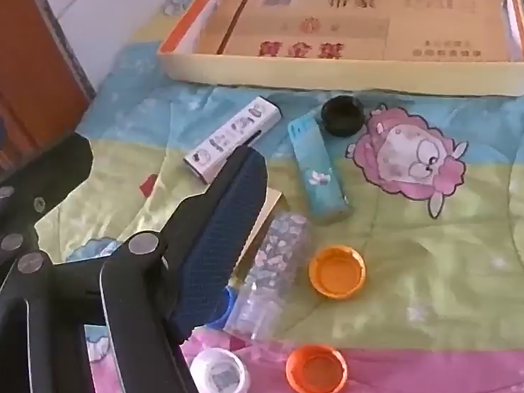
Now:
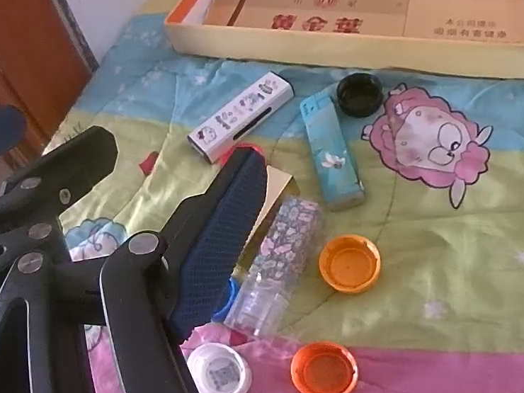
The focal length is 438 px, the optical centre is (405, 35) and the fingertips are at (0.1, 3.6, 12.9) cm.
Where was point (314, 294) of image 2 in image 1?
[306, 301]
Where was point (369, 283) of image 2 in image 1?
[356, 289]
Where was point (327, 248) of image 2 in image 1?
[316, 258]
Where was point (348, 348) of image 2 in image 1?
[339, 350]
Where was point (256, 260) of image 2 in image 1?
[251, 271]
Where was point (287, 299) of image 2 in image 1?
[281, 306]
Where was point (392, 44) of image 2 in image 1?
[373, 67]
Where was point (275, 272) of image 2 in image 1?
[269, 281]
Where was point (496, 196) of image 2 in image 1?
[472, 206]
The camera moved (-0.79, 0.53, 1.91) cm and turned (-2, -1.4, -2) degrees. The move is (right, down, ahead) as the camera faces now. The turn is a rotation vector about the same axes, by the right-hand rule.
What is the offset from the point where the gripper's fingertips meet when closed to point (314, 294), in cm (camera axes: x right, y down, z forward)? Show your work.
Match in image 1: (306, 301)
Lens distortion: too large to triangulate
Depth ≈ 18.9 cm
Right of the camera ≈ -4.6 cm
Down from the camera ≈ 13.0 cm
Offset = (right, down, depth) - fingertips = (-4.6, 13.0, 18.9) - (0.1, 3.6, 12.9) = (-4.7, 9.4, 6.0) cm
Between the fingers? no
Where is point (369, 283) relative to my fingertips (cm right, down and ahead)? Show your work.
Match in image 1: (356, 289)
Lens distortion: too large to triangulate
Depth ≈ 18.6 cm
Right of the camera ≈ -1.7 cm
Down from the camera ≈ 11.9 cm
Offset = (right, down, depth) - fingertips = (-1.7, 11.9, 18.6) - (0.1, 3.6, 12.9) = (-1.8, 8.3, 5.7) cm
Between the fingers? no
